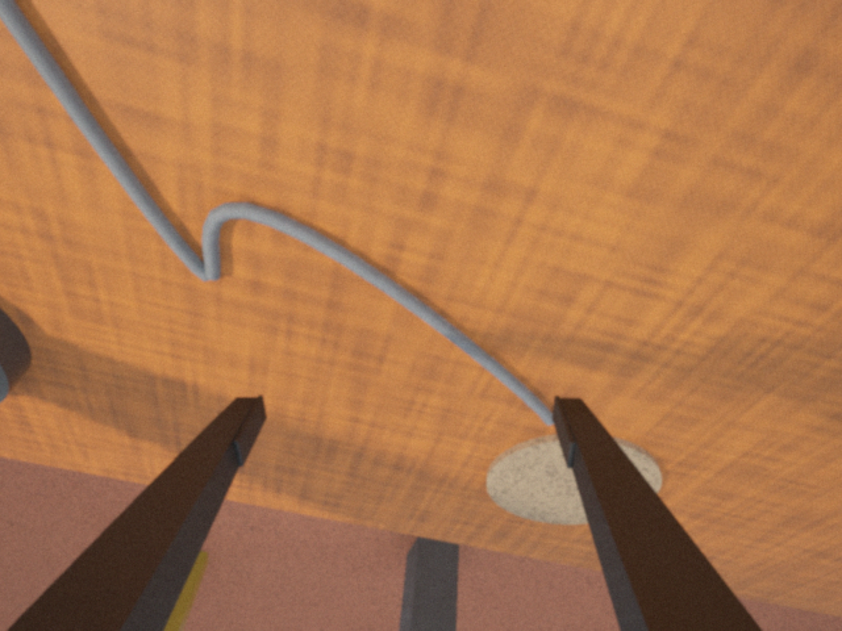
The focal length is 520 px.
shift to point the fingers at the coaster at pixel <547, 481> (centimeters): 7.0 right, then 11.3 down
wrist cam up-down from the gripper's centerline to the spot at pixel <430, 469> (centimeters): 11.3 down
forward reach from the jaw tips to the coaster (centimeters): 8.6
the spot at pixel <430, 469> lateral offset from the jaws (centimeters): 0.5 right
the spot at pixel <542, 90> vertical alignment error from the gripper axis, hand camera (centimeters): 8.9 up
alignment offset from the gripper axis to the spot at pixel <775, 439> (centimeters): 17.2 right, then 6.9 down
